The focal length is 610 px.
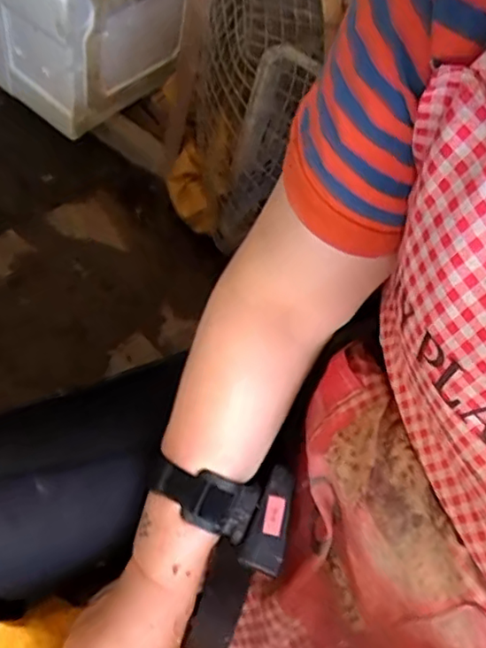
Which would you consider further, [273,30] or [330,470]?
[273,30]

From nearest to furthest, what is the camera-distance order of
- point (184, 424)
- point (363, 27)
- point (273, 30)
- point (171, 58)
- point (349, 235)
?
point (363, 27) → point (349, 235) → point (184, 424) → point (273, 30) → point (171, 58)

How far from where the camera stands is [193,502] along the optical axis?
399 mm

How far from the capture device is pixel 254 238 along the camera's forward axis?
1.272ft

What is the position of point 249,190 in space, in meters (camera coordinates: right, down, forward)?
(0.008, -0.212, 0.969)

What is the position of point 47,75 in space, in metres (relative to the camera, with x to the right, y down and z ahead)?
(-0.342, -0.433, 1.030)

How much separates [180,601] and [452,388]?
236 mm

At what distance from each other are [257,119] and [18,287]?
1.601 ft

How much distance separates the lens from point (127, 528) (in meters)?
0.433

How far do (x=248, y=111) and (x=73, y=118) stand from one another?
16.44 inches

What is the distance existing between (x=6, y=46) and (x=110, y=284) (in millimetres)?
472

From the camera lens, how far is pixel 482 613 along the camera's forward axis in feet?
1.078

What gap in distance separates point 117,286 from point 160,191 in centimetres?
21.1

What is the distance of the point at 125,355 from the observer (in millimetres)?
972

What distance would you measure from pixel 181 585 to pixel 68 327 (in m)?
0.684

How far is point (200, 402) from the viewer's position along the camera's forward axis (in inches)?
16.20

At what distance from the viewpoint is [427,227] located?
9.92 inches

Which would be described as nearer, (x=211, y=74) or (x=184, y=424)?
(x=184, y=424)

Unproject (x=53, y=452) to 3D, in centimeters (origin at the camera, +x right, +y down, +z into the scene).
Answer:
(-13.1, 8.9, 42.1)

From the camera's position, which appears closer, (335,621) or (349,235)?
(349,235)

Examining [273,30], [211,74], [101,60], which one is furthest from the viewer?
[101,60]

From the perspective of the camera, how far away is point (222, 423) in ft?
1.329

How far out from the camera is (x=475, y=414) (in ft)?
0.844
